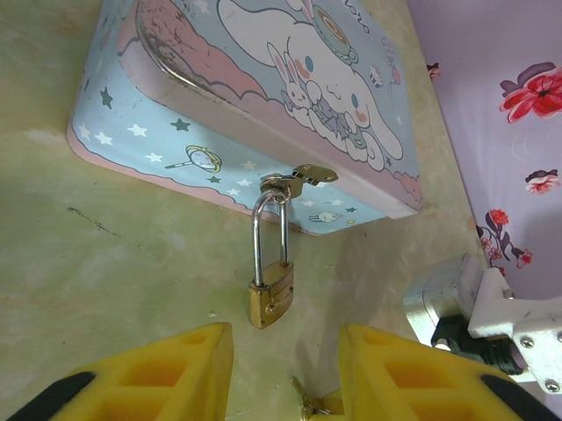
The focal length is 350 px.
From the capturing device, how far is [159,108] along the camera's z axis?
11.0cm

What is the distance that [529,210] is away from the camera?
0.559 meters

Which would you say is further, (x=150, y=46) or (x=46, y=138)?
(x=46, y=138)

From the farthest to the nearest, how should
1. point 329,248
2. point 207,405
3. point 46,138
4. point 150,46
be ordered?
1. point 329,248
2. point 46,138
3. point 150,46
4. point 207,405

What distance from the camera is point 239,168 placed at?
0.151 metres

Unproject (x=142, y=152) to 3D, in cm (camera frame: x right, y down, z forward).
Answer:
(-5.5, -2.3, 13.7)

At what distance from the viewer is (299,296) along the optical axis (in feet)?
0.708

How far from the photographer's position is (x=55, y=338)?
122 mm

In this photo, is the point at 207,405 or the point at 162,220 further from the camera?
the point at 162,220

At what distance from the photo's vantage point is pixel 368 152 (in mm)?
170

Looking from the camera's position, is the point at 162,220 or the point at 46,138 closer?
the point at 46,138

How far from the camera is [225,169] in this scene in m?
0.151

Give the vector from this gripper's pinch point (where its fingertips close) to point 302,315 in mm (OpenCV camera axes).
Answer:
(12, 36, 119)

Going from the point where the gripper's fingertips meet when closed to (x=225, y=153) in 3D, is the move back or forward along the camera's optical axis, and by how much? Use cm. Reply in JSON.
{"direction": "forward", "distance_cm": 4.3}

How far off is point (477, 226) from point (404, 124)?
19.20 inches

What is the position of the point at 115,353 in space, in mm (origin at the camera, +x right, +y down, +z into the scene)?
(-65, 56, 134)

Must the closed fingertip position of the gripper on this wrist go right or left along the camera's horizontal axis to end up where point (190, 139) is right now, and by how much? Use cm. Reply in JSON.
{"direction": "left", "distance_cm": 3.5}

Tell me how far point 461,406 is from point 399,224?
0.302 m

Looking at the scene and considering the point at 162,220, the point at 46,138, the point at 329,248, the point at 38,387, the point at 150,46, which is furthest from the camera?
the point at 329,248

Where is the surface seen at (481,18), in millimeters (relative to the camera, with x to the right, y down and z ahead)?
(345, -329, 587)

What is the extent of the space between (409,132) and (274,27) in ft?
0.388

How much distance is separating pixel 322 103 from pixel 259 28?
0.040m

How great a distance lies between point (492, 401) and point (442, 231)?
16.05 inches

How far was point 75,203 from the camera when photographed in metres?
0.138

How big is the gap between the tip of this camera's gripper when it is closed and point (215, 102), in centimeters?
6.7

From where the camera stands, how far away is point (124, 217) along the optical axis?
15.0 centimetres

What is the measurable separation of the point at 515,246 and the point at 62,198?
0.655m
